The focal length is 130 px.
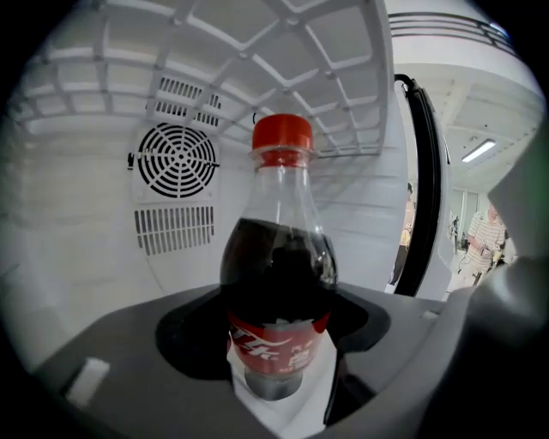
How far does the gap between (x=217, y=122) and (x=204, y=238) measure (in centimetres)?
15.1

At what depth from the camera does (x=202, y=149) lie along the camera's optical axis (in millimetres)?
119

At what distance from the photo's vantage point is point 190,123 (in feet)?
0.297

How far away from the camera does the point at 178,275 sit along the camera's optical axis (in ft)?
0.422

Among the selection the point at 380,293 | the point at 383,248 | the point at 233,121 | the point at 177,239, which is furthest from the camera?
the point at 383,248

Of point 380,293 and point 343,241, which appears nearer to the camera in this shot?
point 380,293

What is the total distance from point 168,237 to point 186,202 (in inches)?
1.69

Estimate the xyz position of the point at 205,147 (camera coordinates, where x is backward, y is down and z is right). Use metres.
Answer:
(-0.121, -0.080, -0.075)

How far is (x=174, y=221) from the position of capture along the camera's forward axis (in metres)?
0.117

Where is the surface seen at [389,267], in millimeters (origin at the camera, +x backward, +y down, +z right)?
(-142, 69, 164)

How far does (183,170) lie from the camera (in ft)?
0.355

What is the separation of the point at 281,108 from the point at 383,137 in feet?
0.584

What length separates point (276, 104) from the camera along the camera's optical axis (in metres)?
0.184

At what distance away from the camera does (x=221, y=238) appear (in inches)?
6.67

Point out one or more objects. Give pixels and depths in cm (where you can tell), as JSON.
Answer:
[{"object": "wire shelf", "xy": [258, 52]}, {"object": "cola bottle", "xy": [279, 284], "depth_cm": 7.8}]

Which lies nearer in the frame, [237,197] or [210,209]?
[210,209]

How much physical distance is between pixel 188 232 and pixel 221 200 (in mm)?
57

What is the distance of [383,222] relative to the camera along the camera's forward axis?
0.144 meters
